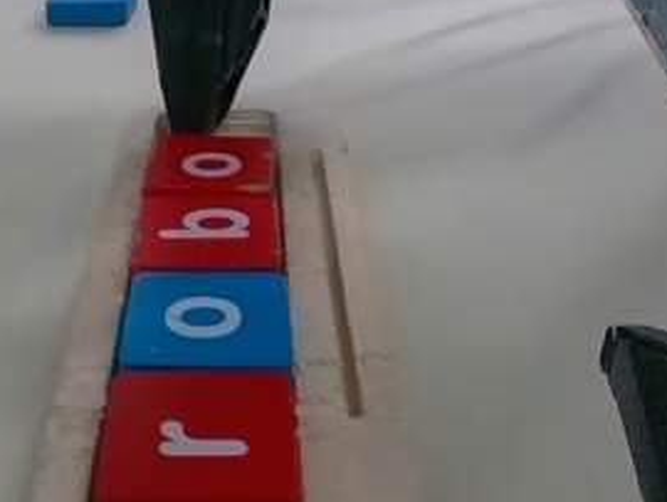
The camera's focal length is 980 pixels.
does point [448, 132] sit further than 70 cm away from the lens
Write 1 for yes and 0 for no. 0
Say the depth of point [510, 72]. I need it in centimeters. 34.1 cm
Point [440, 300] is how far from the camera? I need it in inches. 8.5 in
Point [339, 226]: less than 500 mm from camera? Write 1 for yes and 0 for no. 1
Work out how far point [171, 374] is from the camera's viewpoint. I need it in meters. 0.175 m
